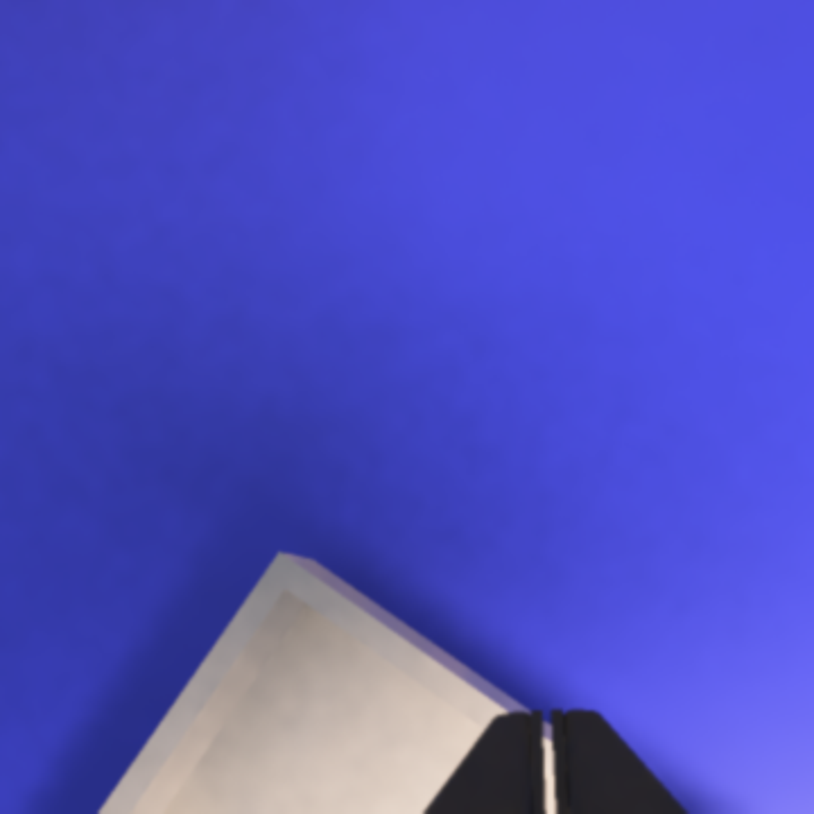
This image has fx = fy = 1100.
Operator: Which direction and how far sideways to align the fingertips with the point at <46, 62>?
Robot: left by 11.7 cm
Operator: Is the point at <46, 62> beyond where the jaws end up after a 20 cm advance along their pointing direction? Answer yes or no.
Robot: no
